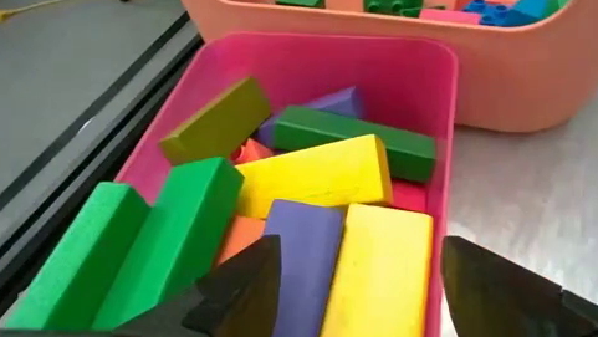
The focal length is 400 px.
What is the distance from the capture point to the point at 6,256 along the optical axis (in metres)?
0.21

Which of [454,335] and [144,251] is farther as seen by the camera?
[454,335]

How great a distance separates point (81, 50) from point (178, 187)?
2232 millimetres

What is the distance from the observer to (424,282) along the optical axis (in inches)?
4.75

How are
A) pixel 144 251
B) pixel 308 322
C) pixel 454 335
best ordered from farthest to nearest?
pixel 454 335 → pixel 144 251 → pixel 308 322

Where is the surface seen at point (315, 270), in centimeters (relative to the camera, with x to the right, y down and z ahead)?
(0.5, 3.1, 12.1)

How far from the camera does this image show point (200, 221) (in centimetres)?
13.8

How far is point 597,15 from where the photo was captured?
0.16 metres

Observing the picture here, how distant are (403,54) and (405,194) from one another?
6.7 cm

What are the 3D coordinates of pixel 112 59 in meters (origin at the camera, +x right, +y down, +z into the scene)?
(-0.885, -0.518, 1.961)

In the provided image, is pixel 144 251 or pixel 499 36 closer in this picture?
pixel 144 251

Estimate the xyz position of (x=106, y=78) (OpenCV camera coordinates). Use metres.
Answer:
(-0.870, -0.403, 1.864)

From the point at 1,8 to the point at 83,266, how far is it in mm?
3044

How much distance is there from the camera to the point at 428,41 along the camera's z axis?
7.24 inches

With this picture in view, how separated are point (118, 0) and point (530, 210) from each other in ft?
8.53

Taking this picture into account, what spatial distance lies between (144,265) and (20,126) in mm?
1945

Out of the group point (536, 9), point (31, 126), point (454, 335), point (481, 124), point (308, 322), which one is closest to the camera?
point (308, 322)

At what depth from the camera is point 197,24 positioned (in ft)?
0.82

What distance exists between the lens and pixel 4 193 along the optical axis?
1.48 metres

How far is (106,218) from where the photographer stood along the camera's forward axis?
13.6 centimetres

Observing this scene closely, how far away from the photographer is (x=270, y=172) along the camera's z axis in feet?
0.52

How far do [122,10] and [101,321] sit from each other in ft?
8.14

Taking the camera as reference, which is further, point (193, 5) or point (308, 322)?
point (193, 5)
